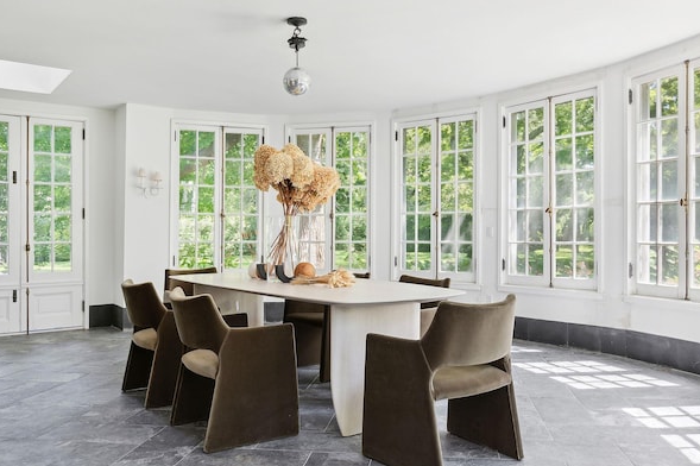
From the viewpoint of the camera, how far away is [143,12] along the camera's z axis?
374cm

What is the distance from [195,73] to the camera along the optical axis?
16.9 ft

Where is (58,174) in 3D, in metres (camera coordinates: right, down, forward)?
(-3.45, -0.70, 6.48)

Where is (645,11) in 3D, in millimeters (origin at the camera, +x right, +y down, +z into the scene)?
(2028, -1519, 3712)

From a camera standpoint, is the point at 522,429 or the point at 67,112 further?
the point at 67,112

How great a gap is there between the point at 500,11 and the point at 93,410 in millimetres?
3738

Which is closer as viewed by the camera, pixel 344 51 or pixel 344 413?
pixel 344 413

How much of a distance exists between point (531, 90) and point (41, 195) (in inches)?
221

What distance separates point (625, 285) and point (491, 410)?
271cm

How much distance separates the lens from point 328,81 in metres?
5.43

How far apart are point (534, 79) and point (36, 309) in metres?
6.04

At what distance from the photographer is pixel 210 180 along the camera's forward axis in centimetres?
692

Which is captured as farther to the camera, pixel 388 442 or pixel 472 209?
pixel 472 209

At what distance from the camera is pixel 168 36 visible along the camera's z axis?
4182mm

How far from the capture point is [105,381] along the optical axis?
4191 millimetres

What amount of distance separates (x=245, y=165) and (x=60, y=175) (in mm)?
2167

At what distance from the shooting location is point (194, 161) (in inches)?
270

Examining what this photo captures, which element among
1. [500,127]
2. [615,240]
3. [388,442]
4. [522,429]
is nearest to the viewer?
[388,442]

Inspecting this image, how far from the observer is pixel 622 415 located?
3341 millimetres

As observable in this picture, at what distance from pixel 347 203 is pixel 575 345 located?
10.3 feet

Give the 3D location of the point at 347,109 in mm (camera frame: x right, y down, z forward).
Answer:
(-28, -1517, 6719)

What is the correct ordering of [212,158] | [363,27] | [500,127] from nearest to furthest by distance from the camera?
[363,27], [500,127], [212,158]

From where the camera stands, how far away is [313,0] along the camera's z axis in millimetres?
3495
